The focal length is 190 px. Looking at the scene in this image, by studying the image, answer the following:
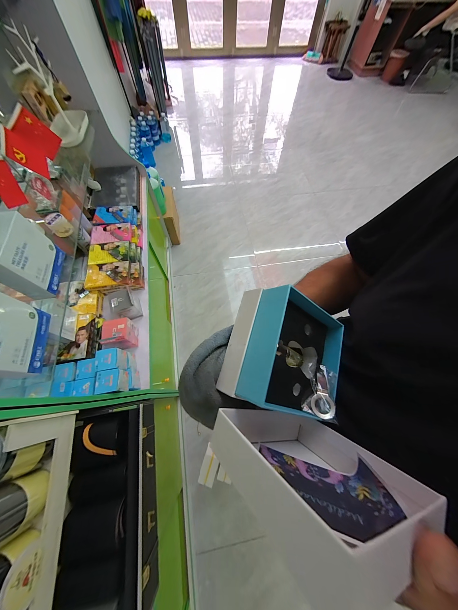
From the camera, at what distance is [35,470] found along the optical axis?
0.318m

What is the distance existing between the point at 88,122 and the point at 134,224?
408 millimetres

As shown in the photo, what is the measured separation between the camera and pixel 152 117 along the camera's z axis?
195.3cm

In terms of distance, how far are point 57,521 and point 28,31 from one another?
1253mm

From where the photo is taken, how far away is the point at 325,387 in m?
0.206

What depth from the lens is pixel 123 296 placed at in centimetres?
70.5

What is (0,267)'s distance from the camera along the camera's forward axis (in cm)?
36.7

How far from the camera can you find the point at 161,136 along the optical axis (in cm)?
209.9

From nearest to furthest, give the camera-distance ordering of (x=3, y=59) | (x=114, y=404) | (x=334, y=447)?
(x=334, y=447) < (x=114, y=404) < (x=3, y=59)

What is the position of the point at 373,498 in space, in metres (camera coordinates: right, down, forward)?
(0.101, 0.135, 0.135)

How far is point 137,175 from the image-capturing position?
3.436 ft

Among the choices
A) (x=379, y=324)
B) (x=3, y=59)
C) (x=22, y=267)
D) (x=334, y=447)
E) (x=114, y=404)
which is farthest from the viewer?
(x=3, y=59)

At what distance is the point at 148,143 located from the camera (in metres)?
1.847

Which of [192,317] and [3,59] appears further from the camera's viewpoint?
[192,317]

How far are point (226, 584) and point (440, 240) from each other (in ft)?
4.964

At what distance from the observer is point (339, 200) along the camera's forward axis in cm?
189.6

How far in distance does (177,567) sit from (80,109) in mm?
1961

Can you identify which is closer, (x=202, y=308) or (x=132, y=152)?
(x=202, y=308)

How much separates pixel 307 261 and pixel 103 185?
1.454 metres

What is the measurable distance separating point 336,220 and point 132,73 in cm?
237.1

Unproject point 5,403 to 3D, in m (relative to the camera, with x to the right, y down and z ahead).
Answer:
(-0.356, 0.157, 0.307)

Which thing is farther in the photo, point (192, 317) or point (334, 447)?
point (192, 317)

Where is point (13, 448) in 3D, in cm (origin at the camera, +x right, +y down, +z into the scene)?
(-29.4, 19.6, 26.4)
